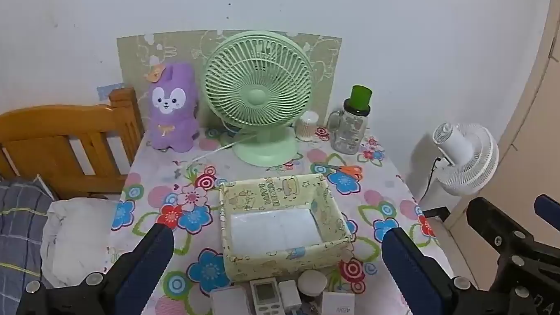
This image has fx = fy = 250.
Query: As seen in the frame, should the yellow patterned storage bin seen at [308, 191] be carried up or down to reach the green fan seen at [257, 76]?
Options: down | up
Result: up
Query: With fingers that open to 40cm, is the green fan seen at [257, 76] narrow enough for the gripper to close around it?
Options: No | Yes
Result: Yes
